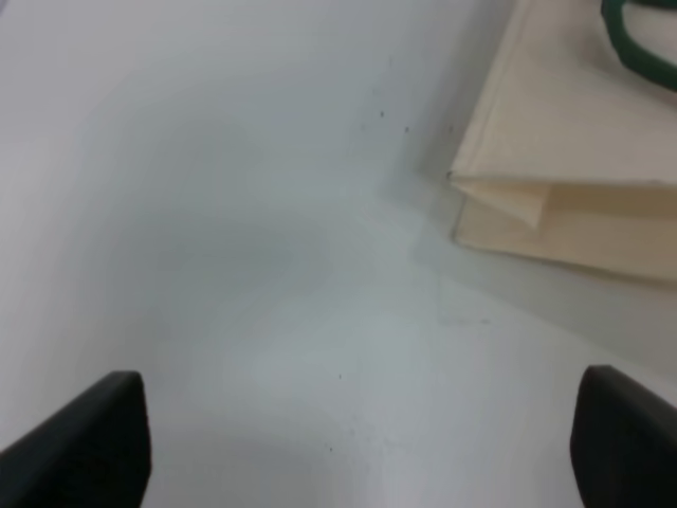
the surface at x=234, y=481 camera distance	295 mm
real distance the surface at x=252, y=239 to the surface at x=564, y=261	175 mm
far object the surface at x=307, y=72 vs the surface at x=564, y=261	The surface at x=307, y=72
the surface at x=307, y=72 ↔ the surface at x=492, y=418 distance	257 mm
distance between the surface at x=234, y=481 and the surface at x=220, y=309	89 mm
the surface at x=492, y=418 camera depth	313 mm
